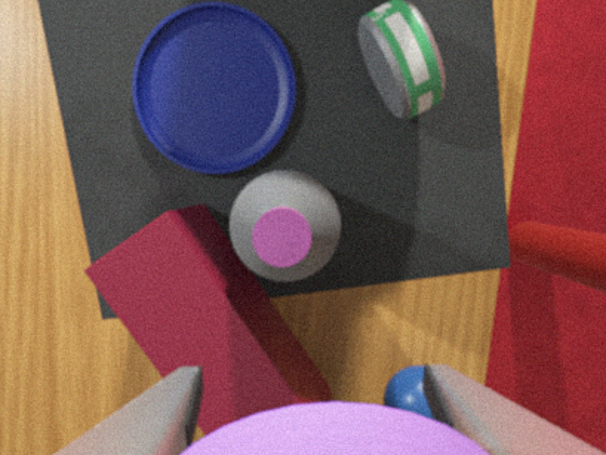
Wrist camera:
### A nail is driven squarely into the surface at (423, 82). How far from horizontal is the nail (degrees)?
55

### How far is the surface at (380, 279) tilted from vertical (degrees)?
89

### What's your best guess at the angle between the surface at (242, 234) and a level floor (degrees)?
63

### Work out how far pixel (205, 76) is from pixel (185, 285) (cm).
21.0

